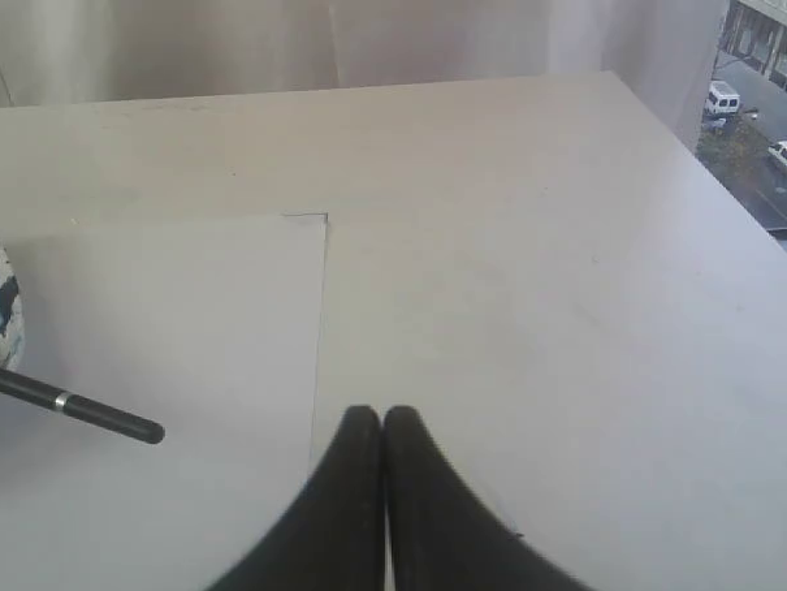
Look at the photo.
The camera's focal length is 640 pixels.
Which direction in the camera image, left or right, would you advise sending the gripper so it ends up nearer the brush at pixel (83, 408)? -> left
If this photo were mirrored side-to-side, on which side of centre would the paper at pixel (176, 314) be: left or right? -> right
